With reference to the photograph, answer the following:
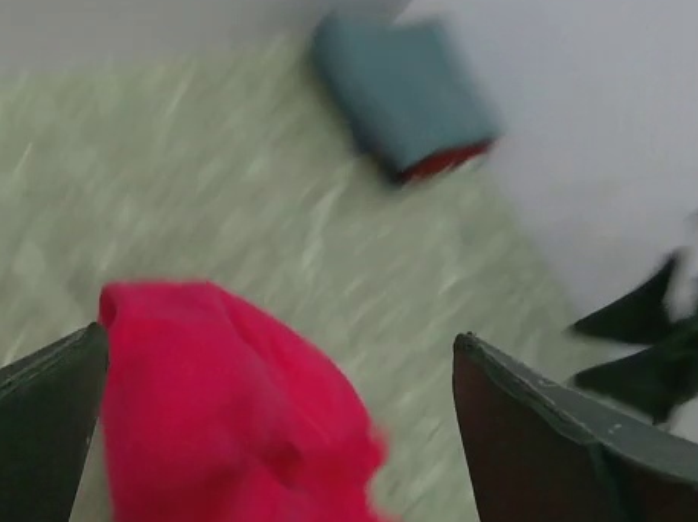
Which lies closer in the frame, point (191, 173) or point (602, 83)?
point (191, 173)

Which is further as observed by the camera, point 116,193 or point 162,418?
point 116,193

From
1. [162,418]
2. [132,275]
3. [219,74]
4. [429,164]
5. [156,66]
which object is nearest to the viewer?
[162,418]

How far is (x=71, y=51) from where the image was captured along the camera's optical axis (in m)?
0.557

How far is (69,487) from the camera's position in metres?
0.122

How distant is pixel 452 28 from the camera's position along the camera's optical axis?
35.19 inches

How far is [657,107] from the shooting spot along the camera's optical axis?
2.513ft

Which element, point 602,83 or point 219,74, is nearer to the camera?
point 219,74

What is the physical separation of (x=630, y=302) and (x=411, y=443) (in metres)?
0.249

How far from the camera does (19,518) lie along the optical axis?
0.098 metres

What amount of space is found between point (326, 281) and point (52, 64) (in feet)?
1.141

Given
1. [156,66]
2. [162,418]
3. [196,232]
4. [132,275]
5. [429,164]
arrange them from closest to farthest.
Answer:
[162,418] → [132,275] → [196,232] → [156,66] → [429,164]

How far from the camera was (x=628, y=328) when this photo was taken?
0.584m

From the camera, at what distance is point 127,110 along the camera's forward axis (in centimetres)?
59.7

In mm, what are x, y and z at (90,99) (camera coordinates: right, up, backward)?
(-257, 160, -577)

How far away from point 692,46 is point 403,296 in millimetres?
441

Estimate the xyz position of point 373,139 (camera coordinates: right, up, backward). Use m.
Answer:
(0.028, 0.146, -0.727)

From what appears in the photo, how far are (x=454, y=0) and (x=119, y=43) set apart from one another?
0.502 metres

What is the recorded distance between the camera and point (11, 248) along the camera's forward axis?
1.531 feet

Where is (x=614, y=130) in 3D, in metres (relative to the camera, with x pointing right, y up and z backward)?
(0.343, 0.169, -0.803)

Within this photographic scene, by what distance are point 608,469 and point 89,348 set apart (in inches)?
4.17

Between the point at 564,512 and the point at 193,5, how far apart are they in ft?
2.090

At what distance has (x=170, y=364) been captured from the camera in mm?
455
